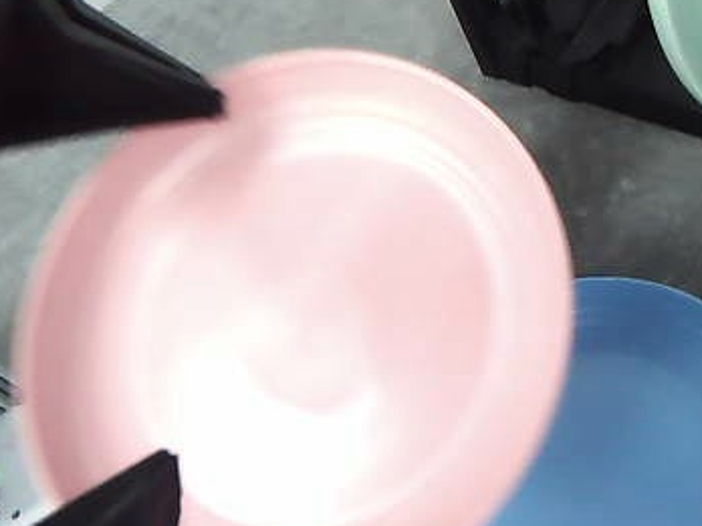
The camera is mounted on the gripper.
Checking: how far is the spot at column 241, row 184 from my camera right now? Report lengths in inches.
The spot at column 241, row 184 sits about 14.4 inches away.
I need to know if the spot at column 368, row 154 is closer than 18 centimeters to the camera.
No.
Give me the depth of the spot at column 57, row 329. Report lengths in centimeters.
That's 35.1 centimeters.
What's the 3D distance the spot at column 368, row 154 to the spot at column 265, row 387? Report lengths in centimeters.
~9.7 centimeters
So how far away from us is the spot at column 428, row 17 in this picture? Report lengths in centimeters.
Around 69.0 centimeters.
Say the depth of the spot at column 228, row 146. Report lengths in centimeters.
Roughly 36.5 centimeters from the viewpoint.
